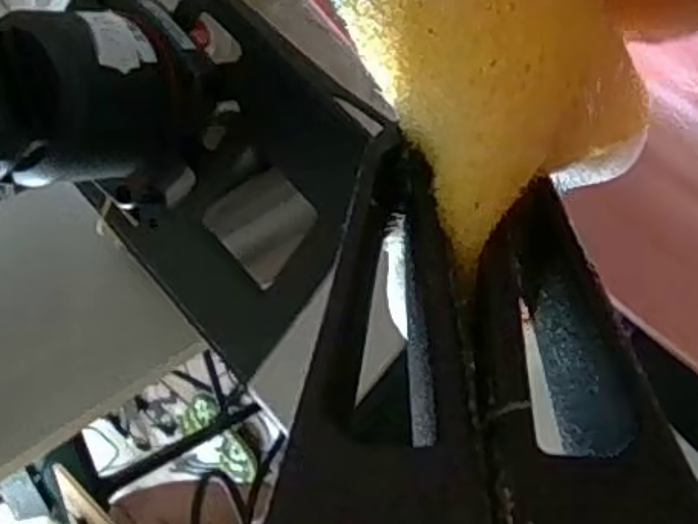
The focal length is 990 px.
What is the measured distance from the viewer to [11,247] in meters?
1.86

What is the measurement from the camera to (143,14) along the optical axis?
49.1 centimetres

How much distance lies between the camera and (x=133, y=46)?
1.550 feet

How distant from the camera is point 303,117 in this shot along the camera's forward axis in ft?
1.56

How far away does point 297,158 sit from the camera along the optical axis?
48.0 cm

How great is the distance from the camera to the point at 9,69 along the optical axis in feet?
1.39

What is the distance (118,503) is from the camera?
6.353 ft
